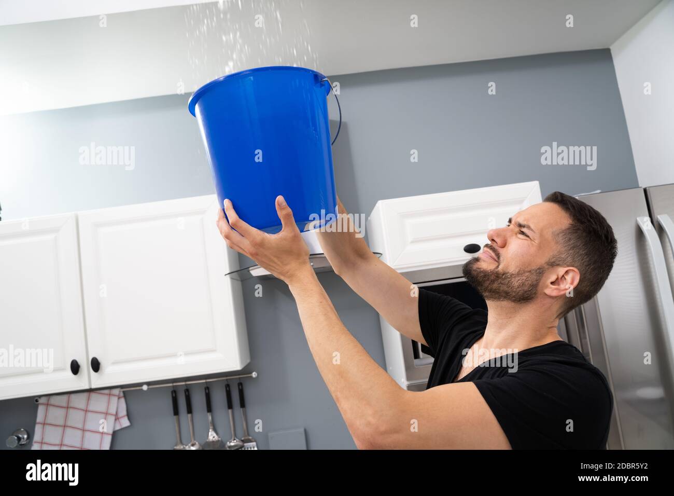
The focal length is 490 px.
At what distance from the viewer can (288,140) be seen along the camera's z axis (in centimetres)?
86

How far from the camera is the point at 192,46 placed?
6.77ft

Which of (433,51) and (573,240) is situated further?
(433,51)

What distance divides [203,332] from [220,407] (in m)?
0.51

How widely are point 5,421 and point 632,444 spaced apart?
2.72 metres

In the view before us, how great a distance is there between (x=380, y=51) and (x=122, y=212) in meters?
1.40

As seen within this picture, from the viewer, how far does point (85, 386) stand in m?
2.02

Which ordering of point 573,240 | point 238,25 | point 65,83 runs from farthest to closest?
1. point 65,83
2. point 238,25
3. point 573,240

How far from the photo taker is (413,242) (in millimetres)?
1969

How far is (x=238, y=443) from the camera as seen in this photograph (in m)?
2.28

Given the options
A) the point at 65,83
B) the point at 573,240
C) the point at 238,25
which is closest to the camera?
the point at 573,240

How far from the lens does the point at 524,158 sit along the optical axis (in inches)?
102

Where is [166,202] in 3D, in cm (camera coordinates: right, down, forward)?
(-74, -20, 214)

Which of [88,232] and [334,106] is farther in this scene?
[334,106]

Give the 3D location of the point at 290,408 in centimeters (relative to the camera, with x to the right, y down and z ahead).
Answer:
(-23, 78, 239)

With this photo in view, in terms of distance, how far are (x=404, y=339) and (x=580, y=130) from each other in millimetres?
1610

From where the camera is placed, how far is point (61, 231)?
6.89ft

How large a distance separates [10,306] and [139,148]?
960mm

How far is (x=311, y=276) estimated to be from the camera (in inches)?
32.8

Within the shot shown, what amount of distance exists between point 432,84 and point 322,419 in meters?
1.80

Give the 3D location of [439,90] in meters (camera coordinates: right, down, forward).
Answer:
(0.54, -0.84, 2.61)

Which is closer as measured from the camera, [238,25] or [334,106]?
[238,25]

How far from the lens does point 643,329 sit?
1.80m
